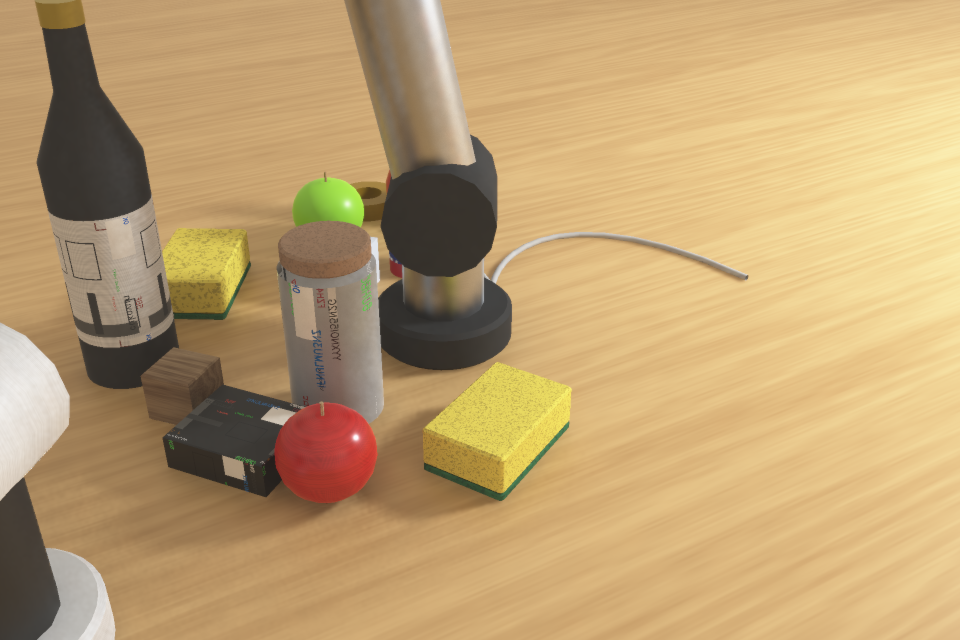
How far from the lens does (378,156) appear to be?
1.244 meters

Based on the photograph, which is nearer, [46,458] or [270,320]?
[46,458]

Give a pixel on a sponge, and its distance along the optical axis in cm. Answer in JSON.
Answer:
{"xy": [205, 271], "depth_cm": 90.0}

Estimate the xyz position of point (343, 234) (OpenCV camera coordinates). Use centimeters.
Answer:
(-9.8, -6.1, 71.7)

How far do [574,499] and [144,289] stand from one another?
36.9 cm

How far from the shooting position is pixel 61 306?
92.6cm

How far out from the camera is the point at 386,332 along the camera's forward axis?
84.2 centimetres

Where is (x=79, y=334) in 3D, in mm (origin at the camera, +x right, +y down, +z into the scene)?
(-320, 12, 801)

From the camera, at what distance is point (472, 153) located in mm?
790

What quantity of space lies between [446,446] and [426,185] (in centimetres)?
20.0

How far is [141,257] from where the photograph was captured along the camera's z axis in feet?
2.525

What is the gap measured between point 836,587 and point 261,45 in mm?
1337

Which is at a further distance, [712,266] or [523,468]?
[712,266]

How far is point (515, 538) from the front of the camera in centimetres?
66.7

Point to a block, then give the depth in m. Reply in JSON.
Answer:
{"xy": [180, 384], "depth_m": 0.747}

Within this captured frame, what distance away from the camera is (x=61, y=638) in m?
0.549

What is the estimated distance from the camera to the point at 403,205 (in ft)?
2.520

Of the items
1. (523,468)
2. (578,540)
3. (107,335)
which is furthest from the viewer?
(107,335)

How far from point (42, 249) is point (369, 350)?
476 mm
